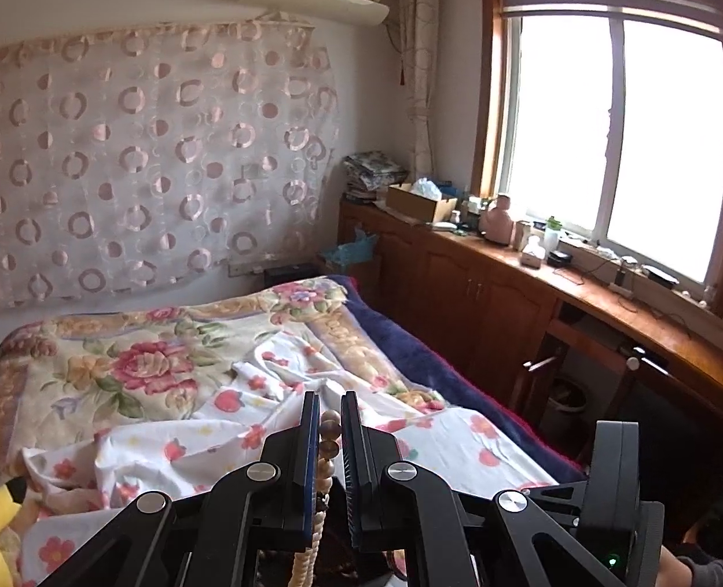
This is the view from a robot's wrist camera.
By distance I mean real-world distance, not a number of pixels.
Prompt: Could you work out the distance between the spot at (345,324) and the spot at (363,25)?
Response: about 6.4 ft

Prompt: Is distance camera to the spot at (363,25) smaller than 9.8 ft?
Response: yes

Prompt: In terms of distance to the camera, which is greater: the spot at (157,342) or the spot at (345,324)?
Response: the spot at (345,324)

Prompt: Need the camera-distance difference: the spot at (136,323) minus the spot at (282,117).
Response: about -2.4 ft

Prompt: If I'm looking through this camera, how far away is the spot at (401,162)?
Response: about 7.3 ft

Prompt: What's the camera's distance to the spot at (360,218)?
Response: about 7.1 ft

